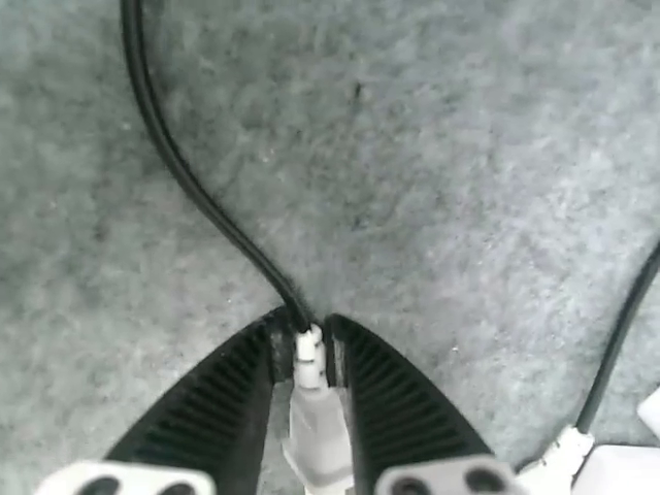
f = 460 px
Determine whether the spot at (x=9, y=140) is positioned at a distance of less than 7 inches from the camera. Yes.
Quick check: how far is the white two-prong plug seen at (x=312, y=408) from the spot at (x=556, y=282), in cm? roughly 7.4 centimeters
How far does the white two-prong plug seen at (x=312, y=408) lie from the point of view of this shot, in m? About 0.116 meters.
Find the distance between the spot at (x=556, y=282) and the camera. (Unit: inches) Approximately 5.1 inches.
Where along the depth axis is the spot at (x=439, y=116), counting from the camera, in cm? I'd say 10.6 centimeters.
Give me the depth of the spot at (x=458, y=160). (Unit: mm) 110 millimeters.
